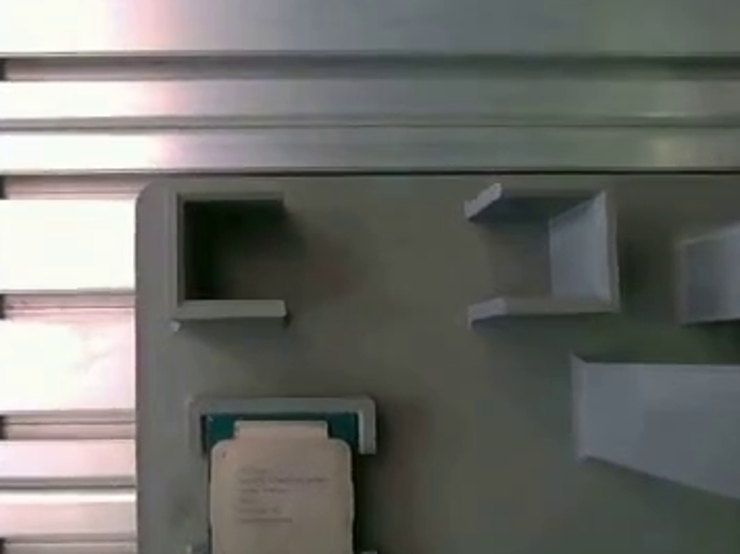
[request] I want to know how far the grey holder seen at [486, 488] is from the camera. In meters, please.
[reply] It's about 0.270 meters away.
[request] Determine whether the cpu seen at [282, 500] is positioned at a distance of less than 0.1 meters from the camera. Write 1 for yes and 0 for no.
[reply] 0
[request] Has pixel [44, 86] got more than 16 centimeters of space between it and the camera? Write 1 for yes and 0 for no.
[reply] 1
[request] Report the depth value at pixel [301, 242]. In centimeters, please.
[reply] Estimated at 26.9 centimeters.
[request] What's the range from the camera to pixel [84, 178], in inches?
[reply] The depth is 10.6 inches.
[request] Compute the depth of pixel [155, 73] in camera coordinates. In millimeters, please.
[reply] About 276 millimeters.
